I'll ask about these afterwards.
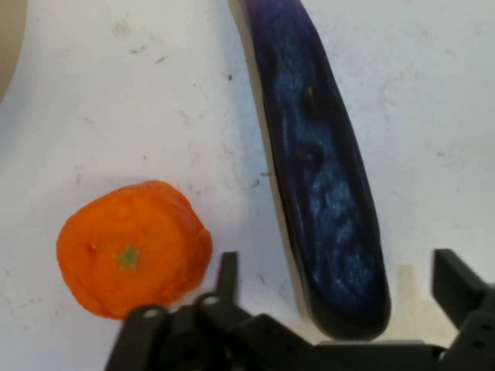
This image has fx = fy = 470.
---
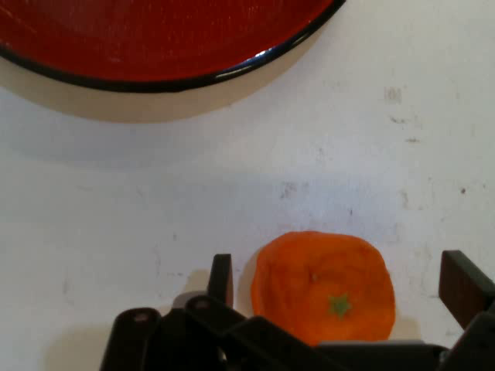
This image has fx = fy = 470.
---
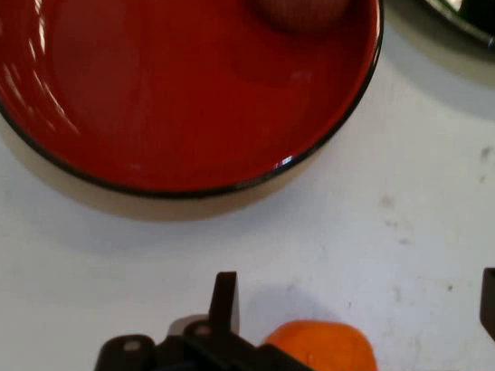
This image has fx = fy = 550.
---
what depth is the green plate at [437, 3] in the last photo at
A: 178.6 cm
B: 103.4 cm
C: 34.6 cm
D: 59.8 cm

C: 34.6 cm

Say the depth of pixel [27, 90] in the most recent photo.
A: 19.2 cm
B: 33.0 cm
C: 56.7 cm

B: 33.0 cm

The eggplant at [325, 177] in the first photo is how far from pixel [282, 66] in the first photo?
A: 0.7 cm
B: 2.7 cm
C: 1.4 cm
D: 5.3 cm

D: 5.3 cm

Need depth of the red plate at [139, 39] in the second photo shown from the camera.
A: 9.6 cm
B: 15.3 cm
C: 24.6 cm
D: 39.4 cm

C: 24.6 cm

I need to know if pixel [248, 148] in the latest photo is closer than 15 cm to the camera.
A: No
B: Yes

A: No

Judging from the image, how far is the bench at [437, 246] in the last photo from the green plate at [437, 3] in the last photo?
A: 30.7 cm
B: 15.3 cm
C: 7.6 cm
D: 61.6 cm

B: 15.3 cm

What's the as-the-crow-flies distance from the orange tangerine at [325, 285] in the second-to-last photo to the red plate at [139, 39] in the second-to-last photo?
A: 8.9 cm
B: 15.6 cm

B: 15.6 cm

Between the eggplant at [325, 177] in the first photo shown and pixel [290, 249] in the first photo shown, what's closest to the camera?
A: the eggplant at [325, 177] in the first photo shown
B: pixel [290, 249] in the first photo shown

A: the eggplant at [325, 177] in the first photo shown

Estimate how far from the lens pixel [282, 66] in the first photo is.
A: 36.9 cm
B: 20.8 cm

B: 20.8 cm

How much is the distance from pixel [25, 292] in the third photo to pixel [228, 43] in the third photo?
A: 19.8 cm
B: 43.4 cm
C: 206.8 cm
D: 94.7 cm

A: 19.8 cm

